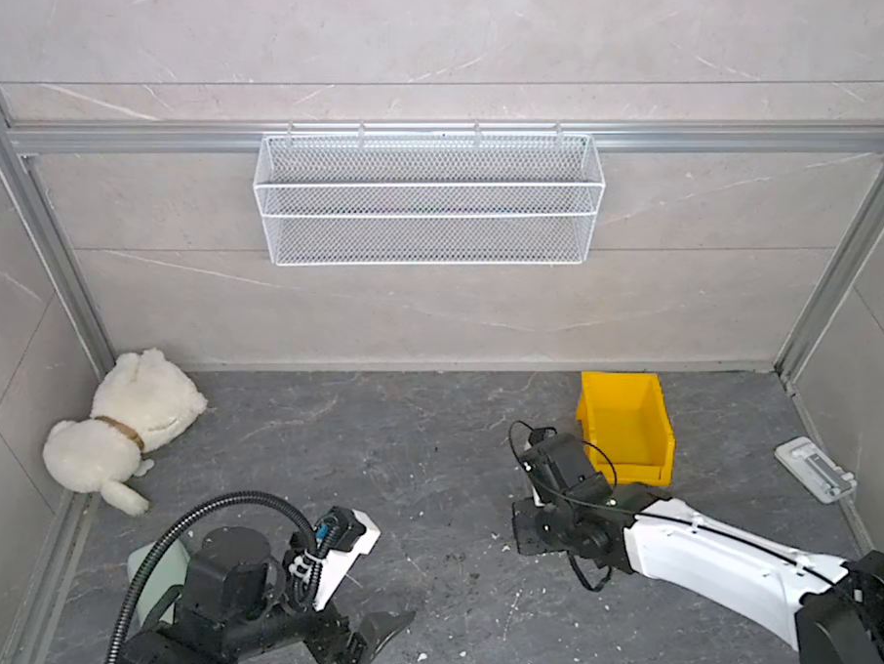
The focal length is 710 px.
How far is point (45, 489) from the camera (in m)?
1.035
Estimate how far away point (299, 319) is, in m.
1.193
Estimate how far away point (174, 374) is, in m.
1.089
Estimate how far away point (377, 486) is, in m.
1.079
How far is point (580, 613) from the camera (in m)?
0.948
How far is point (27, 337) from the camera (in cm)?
103.8
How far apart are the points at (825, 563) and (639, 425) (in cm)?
66.6
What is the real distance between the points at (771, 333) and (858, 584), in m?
0.817
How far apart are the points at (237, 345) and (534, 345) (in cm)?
52.3
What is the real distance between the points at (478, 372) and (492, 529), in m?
0.318
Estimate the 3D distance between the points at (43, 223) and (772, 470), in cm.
114.9
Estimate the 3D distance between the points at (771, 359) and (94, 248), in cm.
116.2
